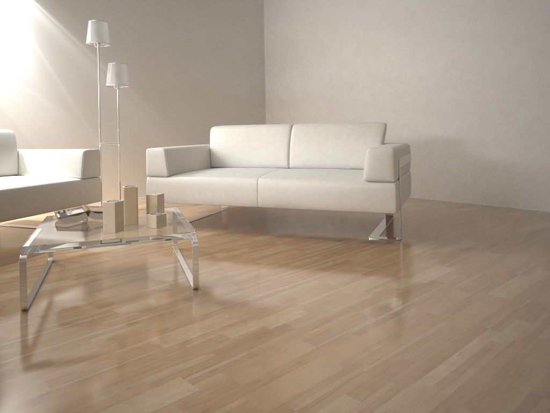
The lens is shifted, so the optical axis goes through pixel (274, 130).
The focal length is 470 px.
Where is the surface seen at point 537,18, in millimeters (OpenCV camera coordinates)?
(2125, -913, 3801)

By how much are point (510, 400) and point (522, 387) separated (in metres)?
0.08

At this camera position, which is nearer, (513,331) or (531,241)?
(513,331)

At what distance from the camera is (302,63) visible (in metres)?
5.69

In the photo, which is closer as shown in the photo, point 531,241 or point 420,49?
point 531,241

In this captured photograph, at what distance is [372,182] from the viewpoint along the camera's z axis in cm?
282

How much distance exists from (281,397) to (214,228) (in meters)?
2.19

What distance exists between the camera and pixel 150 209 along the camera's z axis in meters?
2.32

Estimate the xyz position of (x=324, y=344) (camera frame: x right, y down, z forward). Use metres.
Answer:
(0.16, 0.69, 1.52)

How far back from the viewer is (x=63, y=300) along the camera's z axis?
1.96m

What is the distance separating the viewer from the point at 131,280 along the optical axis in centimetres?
220

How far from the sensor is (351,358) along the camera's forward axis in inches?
56.1

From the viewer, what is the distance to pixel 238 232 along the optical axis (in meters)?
3.22

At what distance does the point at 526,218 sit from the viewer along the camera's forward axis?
3.53 metres

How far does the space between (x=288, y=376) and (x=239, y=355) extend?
0.20m

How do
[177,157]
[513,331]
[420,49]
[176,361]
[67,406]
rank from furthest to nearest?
[420,49] > [177,157] > [513,331] > [176,361] > [67,406]

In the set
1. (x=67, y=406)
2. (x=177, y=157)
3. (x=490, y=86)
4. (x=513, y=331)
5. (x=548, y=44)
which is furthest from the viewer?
(x=490, y=86)

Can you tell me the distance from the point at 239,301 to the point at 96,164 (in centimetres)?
196

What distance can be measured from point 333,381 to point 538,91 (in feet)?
11.0

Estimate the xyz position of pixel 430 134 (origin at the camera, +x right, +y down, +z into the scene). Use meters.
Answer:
(1.49, 0.03, 4.49)

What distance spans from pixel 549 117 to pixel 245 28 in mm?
3580

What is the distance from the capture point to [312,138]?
3.61 meters

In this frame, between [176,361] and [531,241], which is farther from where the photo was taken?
[531,241]
